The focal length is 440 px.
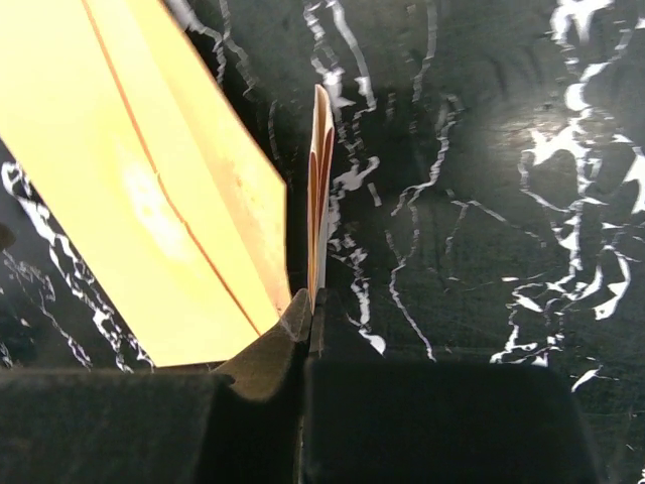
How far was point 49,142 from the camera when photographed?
0.758 feet

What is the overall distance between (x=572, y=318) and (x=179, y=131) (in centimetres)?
20.5

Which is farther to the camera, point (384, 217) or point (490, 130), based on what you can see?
point (384, 217)

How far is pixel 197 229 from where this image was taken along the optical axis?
0.764 feet

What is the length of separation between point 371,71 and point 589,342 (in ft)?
0.54

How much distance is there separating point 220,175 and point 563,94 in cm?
14.9

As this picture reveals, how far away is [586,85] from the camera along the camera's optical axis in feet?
0.50

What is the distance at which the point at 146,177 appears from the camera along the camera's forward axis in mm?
225

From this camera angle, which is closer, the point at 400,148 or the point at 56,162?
the point at 400,148

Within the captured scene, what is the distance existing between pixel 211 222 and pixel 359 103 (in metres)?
0.10

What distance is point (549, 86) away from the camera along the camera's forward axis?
0.515ft

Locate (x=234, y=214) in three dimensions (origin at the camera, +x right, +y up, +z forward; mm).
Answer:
(-44, 14, 220)

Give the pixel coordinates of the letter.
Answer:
(318,182)

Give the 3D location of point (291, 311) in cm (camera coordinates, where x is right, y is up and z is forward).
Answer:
(-0.8, -1.9, 11.8)

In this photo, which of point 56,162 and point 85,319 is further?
point 85,319

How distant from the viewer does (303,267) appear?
0.22 meters

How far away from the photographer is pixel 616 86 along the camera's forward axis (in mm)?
151

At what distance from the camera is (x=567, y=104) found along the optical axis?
0.16m
